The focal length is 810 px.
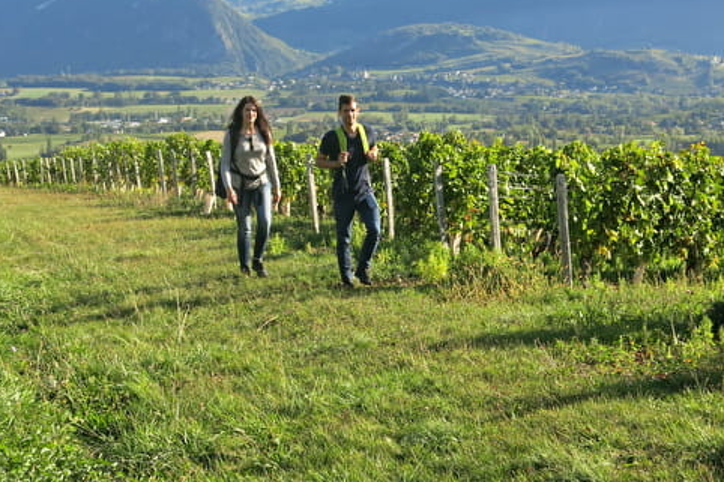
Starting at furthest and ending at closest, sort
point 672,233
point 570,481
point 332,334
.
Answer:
point 672,233 > point 332,334 > point 570,481

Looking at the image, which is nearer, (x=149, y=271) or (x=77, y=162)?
(x=149, y=271)

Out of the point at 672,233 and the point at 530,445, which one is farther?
the point at 672,233

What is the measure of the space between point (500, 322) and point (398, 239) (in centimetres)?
676

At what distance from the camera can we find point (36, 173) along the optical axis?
6322 cm

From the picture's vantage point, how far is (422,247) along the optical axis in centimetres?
1336

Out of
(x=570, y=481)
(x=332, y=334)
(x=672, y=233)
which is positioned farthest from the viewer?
(x=672, y=233)

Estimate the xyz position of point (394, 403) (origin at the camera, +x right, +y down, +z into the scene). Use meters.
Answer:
(0.25, 1.23, 6.28)

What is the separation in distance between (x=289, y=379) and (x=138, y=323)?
2871 mm

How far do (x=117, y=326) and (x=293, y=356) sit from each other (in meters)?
2.51

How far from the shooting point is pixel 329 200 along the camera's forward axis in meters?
21.3

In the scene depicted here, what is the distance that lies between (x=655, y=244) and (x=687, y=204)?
2.35ft

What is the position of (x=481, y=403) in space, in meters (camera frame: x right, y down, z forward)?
(0.90, 1.22, 6.21)

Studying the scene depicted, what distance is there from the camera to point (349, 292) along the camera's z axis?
10.3 metres

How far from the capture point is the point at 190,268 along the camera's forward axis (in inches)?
496

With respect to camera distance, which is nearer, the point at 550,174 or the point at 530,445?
the point at 530,445

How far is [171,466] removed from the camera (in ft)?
17.7

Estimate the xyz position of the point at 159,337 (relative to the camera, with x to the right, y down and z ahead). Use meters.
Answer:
(-2.08, 0.99, 8.44)

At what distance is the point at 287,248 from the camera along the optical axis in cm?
1408

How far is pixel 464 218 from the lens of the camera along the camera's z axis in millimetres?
14013

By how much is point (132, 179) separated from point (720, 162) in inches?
1323

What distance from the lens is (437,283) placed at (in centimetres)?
1062

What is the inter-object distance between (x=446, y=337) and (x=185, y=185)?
90.3 ft
